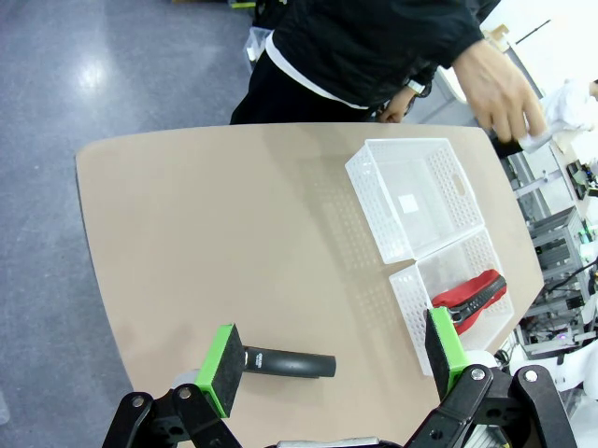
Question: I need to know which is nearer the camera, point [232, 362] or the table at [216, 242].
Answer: point [232, 362]

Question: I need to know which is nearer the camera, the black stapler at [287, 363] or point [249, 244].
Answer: black stapler at [287, 363]

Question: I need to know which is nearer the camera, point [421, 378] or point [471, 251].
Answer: point [421, 378]

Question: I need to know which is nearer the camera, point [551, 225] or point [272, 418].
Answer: point [272, 418]

